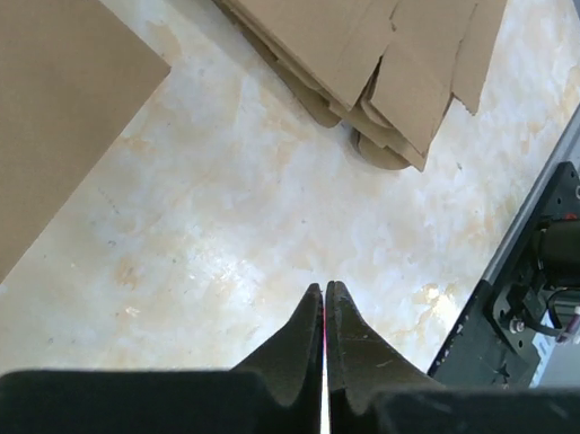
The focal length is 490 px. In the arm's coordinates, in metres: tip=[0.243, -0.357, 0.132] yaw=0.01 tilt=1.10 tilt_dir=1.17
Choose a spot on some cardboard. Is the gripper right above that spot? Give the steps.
Cardboard: at (1, 78)
Going straight down, the gripper lands at: (180, 283)
Error right in the image: about -0.081 m
Error up in the image: about 0.073 m
Image right, in the arm's axes = (cos(yaw), sin(yaw)) = (cos(0.01), sin(0.01)) = (1.000, 0.010)
Image up, in the arm's axes = (-sin(yaw), cos(yaw)) = (-0.010, 1.000)
Move = error right * image right + error up * image up = -0.081 * (1.000, 0.010) + 0.073 * (-0.010, 1.000) = (-0.082, 0.072) m
Goal = tip + move = (0.243, -0.357) + (-0.082, 0.072) = (0.161, -0.285) m
Length of the move = sqrt((-0.082)^2 + 0.072^2) = 0.109 m
Lined up (within 0.02 m)? 0.109 >= 0.02, so no
